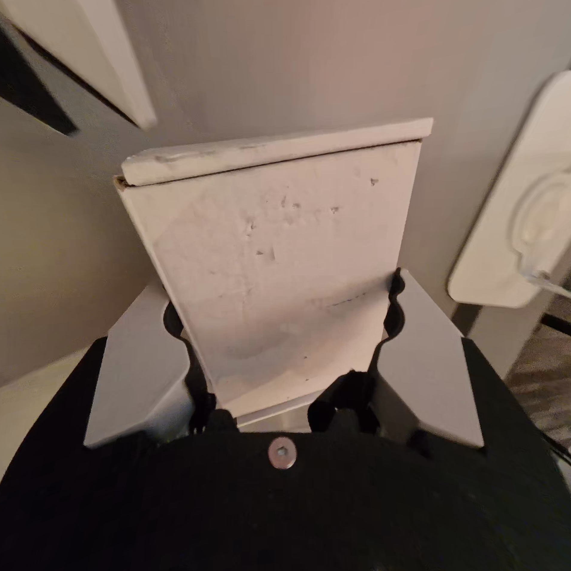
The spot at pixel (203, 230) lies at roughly 8.4 cm from the camera.
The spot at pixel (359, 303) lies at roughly 12.5 cm from the camera.
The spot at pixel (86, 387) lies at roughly 6.5 cm from the camera.
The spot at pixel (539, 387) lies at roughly 226.4 cm from the camera.
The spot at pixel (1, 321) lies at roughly 16.7 cm from the camera.
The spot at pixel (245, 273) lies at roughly 9.7 cm from the camera.
